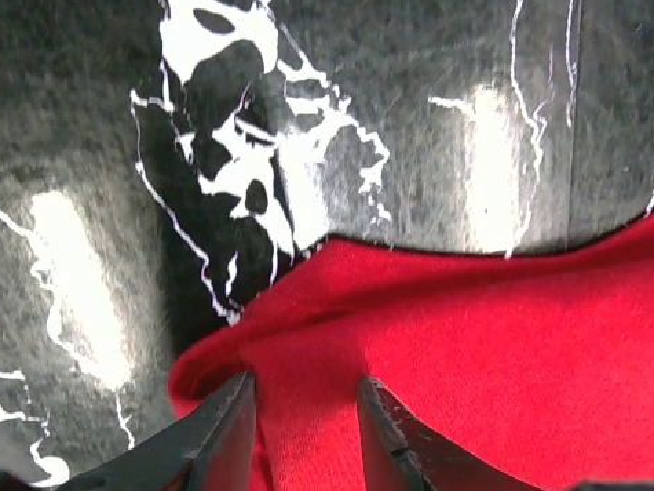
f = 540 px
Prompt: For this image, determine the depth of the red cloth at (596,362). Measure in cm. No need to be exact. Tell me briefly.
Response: Maybe 16 cm.

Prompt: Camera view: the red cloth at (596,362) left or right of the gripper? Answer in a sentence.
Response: Pretty sure it's right.

